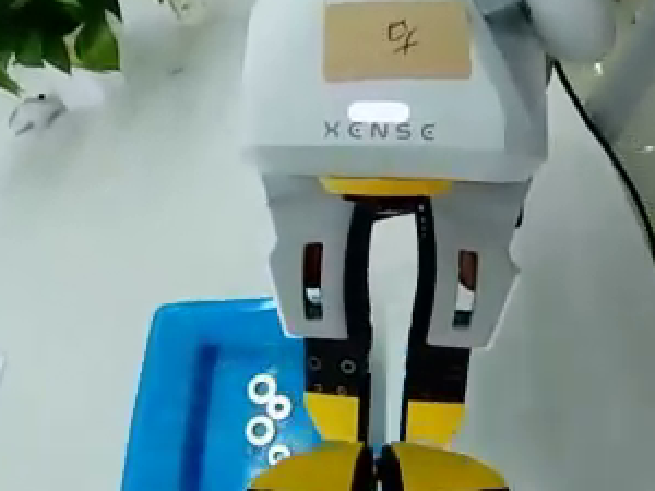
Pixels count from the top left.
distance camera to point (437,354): 6.0 inches.
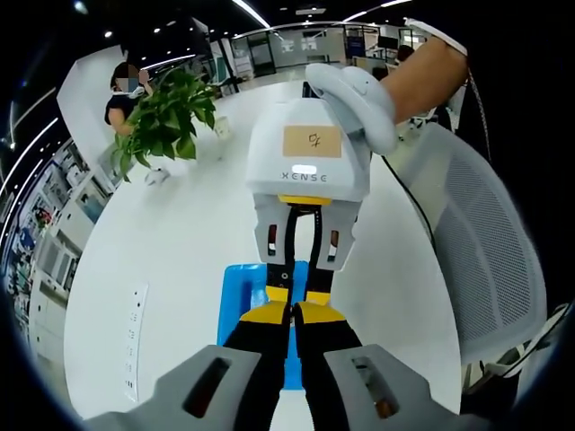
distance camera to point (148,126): 13.9 inches.
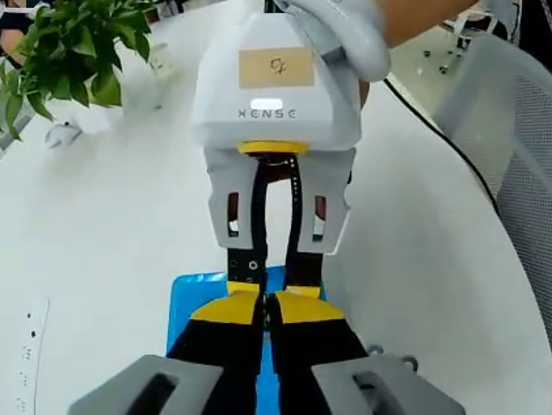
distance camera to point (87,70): 14.3 inches.
